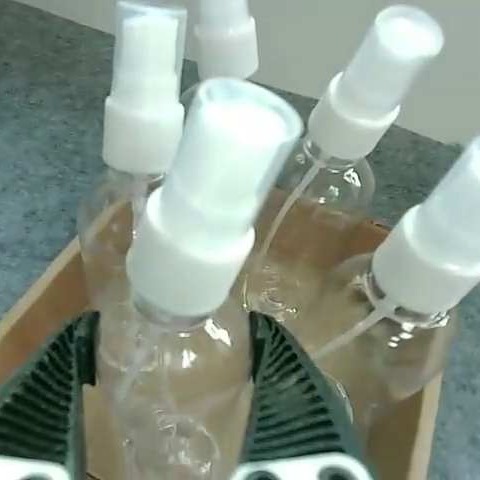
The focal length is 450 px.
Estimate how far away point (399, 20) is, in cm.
11.2
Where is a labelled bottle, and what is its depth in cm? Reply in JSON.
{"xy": [144, 109], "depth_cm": 11.7}
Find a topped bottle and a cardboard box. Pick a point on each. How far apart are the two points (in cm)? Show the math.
Topped bottle: pixel (226, 27), depth ≈ 15.2 cm
Cardboard box: pixel (399, 439), depth ≈ 16.3 cm
Offset across the image ≈ 15.7 cm
Depth offset = 16.3 - 15.2 = 1.1 cm
Total distance = √(offset across the image² + depth offset²) = √(15.7² + 1.1²) = 15.7 cm
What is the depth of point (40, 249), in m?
0.241
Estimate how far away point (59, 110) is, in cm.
31.8
